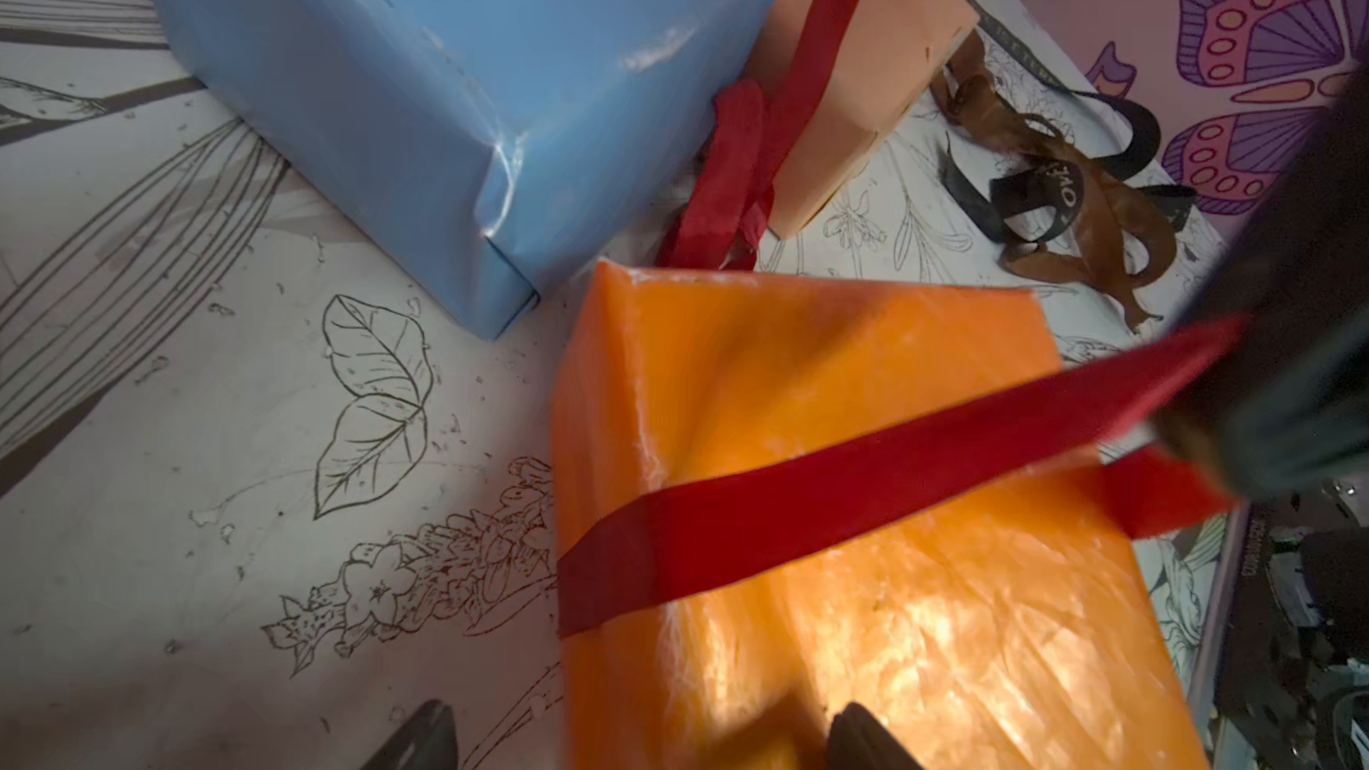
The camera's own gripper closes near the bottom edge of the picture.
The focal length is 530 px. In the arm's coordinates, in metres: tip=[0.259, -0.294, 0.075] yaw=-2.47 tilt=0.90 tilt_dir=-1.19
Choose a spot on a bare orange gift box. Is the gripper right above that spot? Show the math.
Bare orange gift box: at (978, 622)
Spot straight below the gripper: (643, 733)
Offset right in the picture ≈ 0.071 m
Offset up in the picture ≈ 0.019 m
Picture right, in the arm's axes = (cos(yaw), sin(yaw)) = (cos(-2.47), sin(-2.47)) = (-0.783, -0.622)
Picture up, in the arm's axes = (-sin(yaw), cos(yaw)) = (0.622, -0.783)
Move = offset right * picture right + offset up * picture up = 0.071 * (-0.783, -0.622) + 0.019 * (0.622, -0.783) = (-0.044, -0.059) m
Goal = tip + move = (0.259, -0.294) + (-0.044, -0.059) = (0.215, -0.353) m
Distance to move = sqrt((-0.044)^2 + (-0.059)^2) = 0.074 m
Lined up (within 0.02 m)? 0.074 >= 0.02, so no
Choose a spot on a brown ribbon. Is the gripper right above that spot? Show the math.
Brown ribbon: at (1114, 208)
Spot straight below the gripper: (643, 733)
Offset right in the picture ≈ 0.336 m
Offset up in the picture ≈ 0.264 m
Picture right, in the arm's axes = (cos(yaw), sin(yaw)) = (cos(-2.47), sin(-2.47)) = (-0.783, -0.622)
Picture up, in the arm's axes = (-sin(yaw), cos(yaw)) = (0.622, -0.783)
Move = offset right * picture right + offset up * picture up = 0.336 * (-0.783, -0.622) + 0.264 * (0.622, -0.783) = (-0.099, -0.416) m
Goal = tip + move = (0.259, -0.294) + (-0.099, -0.416) = (0.160, -0.710) m
Distance to move = sqrt((-0.099)^2 + (-0.416)^2) = 0.428 m
Lined up (within 0.02 m)? 0.428 >= 0.02, so no
